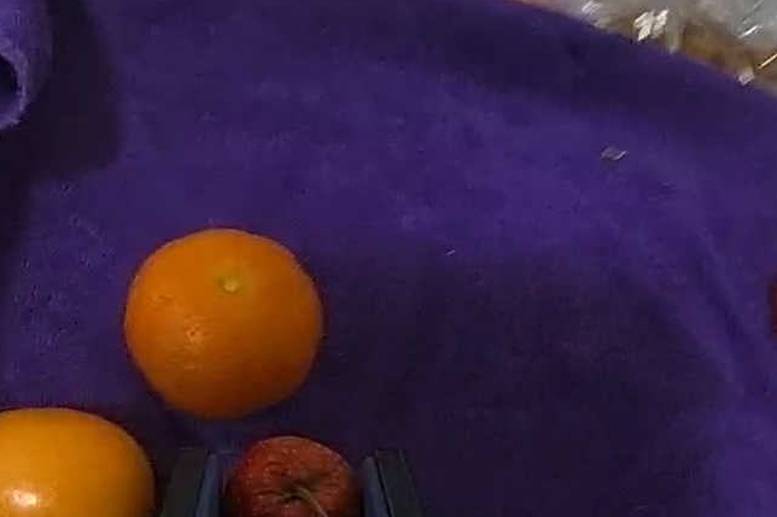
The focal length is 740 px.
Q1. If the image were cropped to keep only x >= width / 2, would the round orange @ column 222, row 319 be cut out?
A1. yes

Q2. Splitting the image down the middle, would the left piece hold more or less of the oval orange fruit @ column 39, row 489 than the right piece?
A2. more

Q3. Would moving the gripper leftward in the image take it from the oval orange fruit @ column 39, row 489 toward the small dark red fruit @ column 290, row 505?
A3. no

